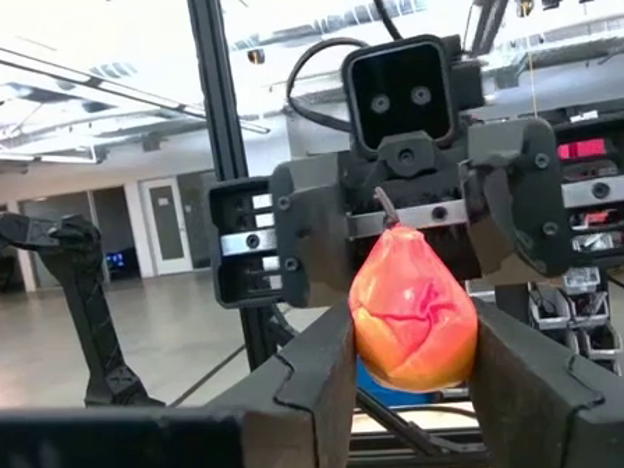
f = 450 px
Prompt: depth from camera for the red-and-yellow fruit
Response: about 0.09 m

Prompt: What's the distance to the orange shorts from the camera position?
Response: I'd need a view that shows the orange shorts, and this one doesn't.

